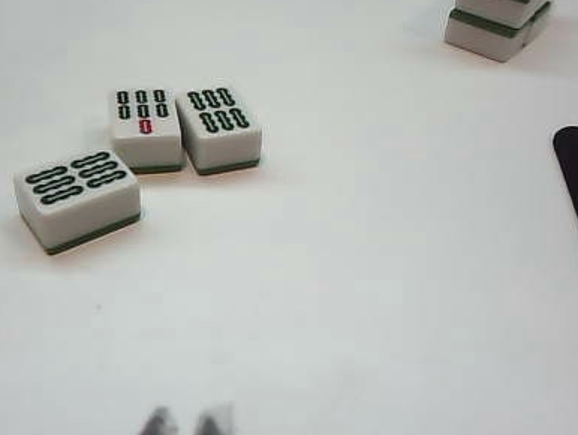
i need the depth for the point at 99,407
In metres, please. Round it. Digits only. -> 0.23
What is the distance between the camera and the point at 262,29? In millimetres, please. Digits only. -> 456
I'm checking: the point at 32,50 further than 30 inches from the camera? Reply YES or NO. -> NO.
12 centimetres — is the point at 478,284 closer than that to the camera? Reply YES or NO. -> NO.
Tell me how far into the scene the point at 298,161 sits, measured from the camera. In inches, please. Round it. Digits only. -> 14
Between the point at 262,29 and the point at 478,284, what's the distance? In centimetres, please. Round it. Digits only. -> 24
